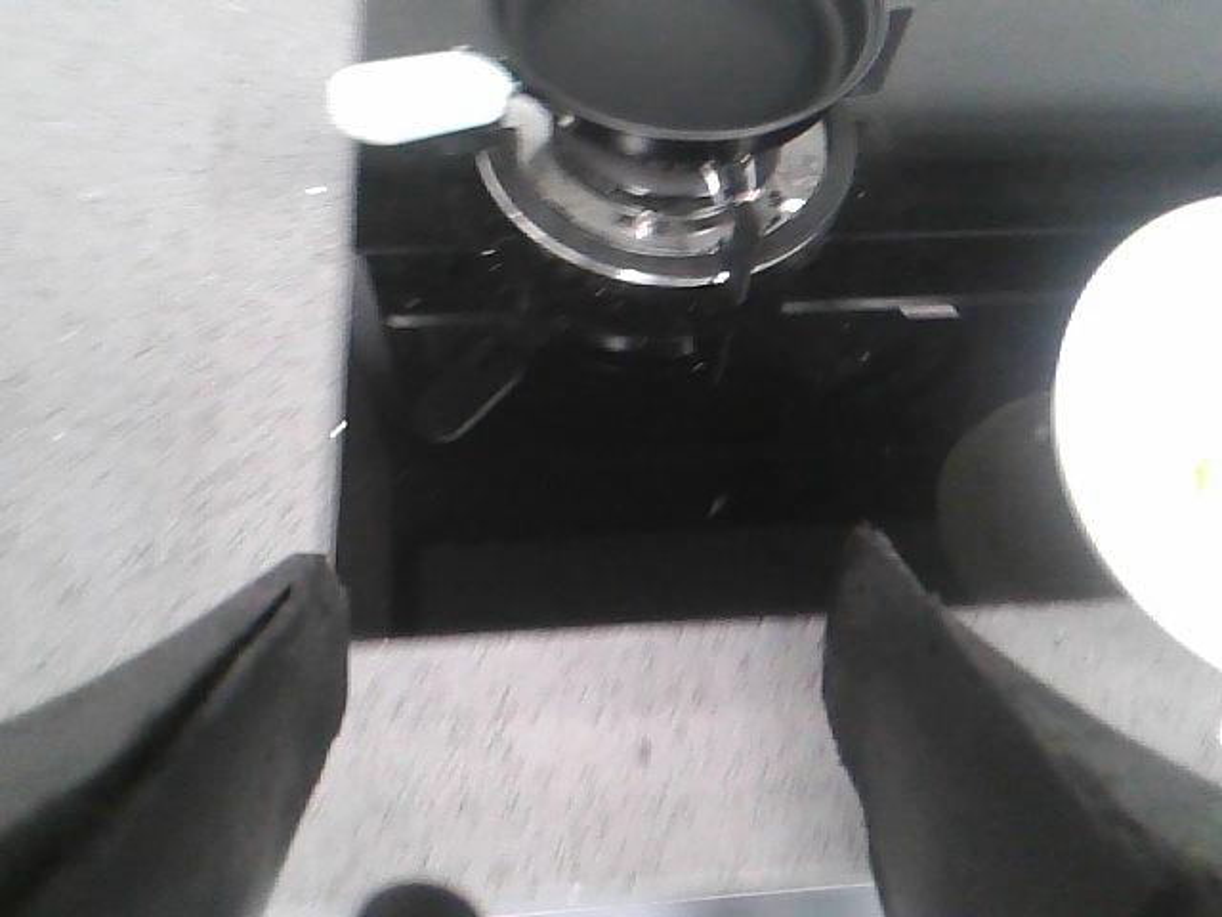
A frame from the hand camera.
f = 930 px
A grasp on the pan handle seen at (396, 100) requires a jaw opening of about 0.03 m.
